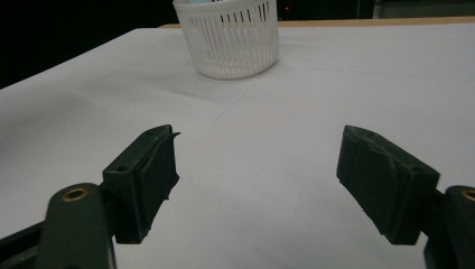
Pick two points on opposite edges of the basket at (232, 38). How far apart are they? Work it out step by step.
Real size: about 11.7 cm
Edges: (186, 39), (278, 39)
Apparent size = 278 - 186 = 92 px
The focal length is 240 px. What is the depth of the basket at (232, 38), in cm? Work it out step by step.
Depth = focal length * real size / apparent size = 240 * 11.7 / 92 = 30.5 cm
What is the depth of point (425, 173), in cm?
6.3
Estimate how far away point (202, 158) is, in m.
0.210
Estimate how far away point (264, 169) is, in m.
0.188
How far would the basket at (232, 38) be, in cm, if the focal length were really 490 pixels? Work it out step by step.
Depth = focal length * real size / apparent size = 490 * 11.7 / 92 = 62.3 cm
